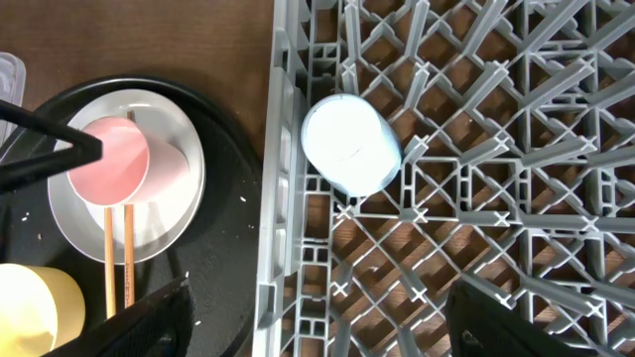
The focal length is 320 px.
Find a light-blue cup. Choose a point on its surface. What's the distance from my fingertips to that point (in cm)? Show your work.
Where the fingertips would meet: pixel (313, 295), depth: about 9.5 cm
Light-blue cup: pixel (349, 144), depth: about 21.9 cm
Forward = object depth - fingertip depth = 21.9 - 9.5 = 12.4 cm
Right of the fingertips: about 2.4 cm
Down from the fingertips: about -5.7 cm
Straight-line distance = sqrt(forward^2 + right^2 + down^2) = sqrt(12.4^2 + 2.4^2 + (-5.7)^2) = 13.9 cm
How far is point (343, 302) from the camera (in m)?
0.308
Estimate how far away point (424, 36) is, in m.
0.318
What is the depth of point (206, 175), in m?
0.346
